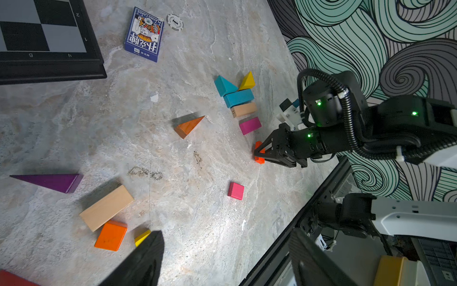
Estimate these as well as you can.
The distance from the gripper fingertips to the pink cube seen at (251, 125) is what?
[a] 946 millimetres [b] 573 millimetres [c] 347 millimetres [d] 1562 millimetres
[c] 347 millimetres
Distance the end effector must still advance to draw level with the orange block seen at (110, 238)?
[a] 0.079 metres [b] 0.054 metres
[a] 0.079 metres
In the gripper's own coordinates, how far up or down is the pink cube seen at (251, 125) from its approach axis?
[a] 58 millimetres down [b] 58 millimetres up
[a] 58 millimetres down
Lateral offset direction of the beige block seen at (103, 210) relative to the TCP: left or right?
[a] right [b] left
[b] left
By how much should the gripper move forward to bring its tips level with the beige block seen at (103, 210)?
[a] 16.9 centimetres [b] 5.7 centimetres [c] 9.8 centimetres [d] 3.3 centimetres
[c] 9.8 centimetres
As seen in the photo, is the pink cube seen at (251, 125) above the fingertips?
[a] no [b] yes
[b] yes
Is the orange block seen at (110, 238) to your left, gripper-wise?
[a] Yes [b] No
[a] Yes
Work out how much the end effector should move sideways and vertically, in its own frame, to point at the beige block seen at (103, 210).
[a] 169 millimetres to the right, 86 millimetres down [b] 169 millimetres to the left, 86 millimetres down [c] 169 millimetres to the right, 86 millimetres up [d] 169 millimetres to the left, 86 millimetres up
[b] 169 millimetres to the left, 86 millimetres down
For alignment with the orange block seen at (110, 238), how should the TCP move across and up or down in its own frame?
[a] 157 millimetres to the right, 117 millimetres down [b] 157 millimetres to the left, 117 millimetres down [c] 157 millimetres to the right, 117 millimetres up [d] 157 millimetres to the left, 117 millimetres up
[b] 157 millimetres to the left, 117 millimetres down
